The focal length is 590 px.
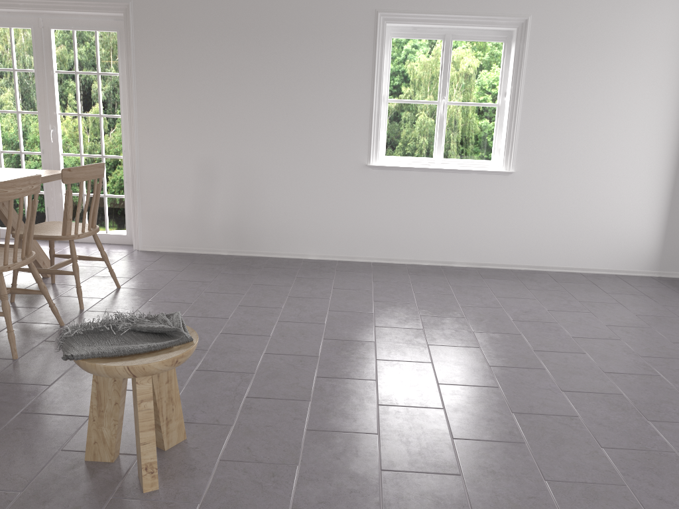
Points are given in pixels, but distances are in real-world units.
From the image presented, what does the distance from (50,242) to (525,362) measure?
10.6 feet

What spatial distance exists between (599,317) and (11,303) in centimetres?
389

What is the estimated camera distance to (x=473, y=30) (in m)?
4.92

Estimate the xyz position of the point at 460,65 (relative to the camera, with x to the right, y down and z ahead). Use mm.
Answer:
(1031, -1607, 5008)

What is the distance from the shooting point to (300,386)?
2.83 m

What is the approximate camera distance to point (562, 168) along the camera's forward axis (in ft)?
16.3

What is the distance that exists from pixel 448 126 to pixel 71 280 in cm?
330

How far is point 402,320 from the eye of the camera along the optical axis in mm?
3789

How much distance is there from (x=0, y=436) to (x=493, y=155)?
4215 mm

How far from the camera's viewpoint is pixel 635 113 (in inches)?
190

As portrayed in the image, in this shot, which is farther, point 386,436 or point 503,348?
point 503,348

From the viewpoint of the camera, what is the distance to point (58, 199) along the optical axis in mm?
5423

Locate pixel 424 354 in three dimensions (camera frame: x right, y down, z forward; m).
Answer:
(0.47, 0.56, 3.27)

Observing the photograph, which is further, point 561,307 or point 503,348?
point 561,307

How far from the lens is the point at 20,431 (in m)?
2.35

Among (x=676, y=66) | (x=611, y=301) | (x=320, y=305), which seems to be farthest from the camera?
(x=676, y=66)

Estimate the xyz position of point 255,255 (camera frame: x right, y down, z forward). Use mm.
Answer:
(-750, 9, 5256)

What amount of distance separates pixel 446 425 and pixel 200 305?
2002mm

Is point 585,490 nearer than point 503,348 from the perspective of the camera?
Yes

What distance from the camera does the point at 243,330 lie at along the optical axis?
138 inches

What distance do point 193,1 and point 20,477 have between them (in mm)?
3932

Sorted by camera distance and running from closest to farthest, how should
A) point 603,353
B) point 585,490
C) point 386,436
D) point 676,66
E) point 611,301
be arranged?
1. point 585,490
2. point 386,436
3. point 603,353
4. point 611,301
5. point 676,66

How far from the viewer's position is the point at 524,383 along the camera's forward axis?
2.96 meters
